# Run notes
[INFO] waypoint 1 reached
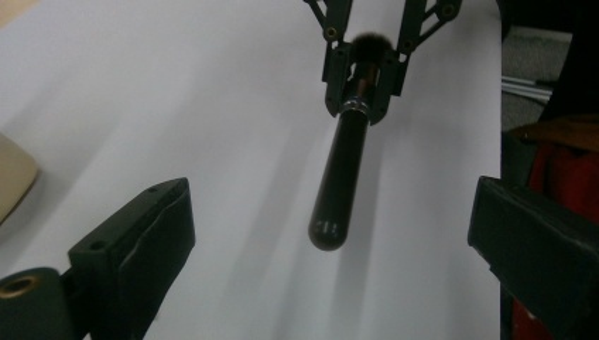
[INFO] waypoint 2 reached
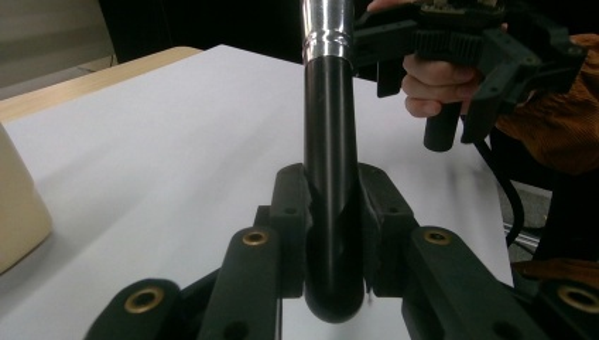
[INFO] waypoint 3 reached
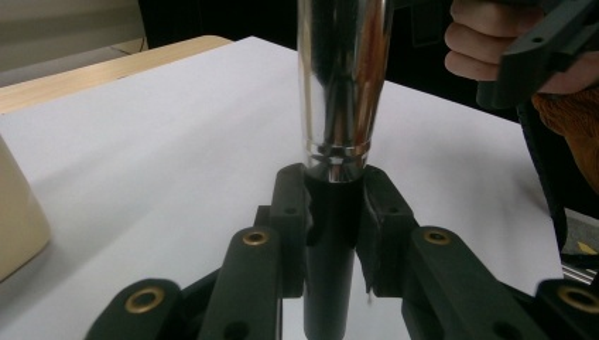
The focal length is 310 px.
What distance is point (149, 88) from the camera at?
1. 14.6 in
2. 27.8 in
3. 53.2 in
1.
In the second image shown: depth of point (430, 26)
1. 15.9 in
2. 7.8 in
2.
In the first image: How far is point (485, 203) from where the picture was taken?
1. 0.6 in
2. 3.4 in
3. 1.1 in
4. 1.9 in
2.
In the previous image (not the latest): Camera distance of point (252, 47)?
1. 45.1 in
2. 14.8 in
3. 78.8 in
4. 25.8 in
1.
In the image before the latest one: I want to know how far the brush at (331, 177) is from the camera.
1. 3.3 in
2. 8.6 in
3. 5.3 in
1.
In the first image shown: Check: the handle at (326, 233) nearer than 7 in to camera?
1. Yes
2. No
1.
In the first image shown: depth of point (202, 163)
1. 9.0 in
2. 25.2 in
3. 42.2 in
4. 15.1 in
1.
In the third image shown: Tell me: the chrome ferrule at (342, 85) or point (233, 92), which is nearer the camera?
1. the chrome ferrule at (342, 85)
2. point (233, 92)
1.
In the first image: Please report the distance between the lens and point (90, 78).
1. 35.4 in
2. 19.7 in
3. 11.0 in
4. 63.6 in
3.
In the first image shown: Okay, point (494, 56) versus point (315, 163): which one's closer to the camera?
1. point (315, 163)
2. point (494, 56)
1.
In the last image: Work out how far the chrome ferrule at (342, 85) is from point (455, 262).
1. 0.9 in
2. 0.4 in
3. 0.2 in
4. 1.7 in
4.
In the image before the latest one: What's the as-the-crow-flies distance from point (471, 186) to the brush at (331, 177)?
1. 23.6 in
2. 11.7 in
2.
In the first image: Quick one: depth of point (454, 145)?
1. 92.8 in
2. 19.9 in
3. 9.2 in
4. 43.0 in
3.
